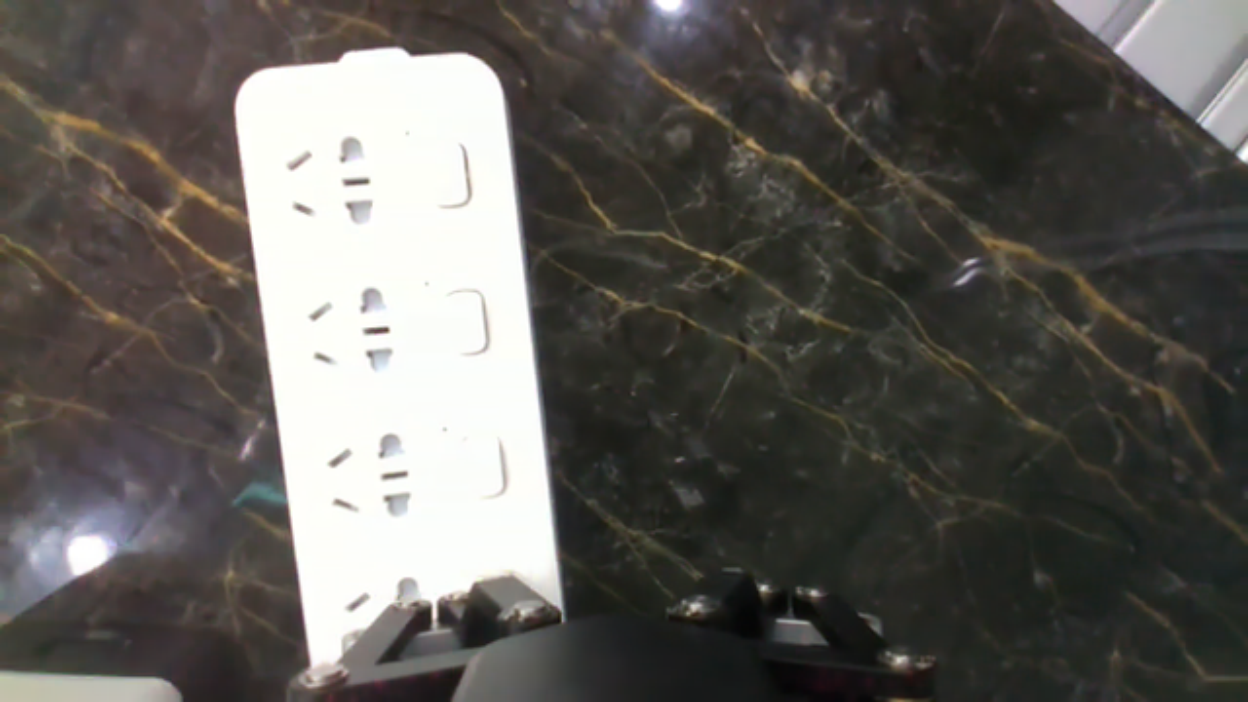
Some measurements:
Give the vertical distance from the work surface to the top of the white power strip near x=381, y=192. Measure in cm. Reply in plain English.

Measured up from the work surface, the highest point of the white power strip near x=381, y=192 is at 3.0 cm.

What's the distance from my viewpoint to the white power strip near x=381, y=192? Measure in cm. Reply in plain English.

The white power strip near x=381, y=192 lies at roughly 24.7 cm from the camera.

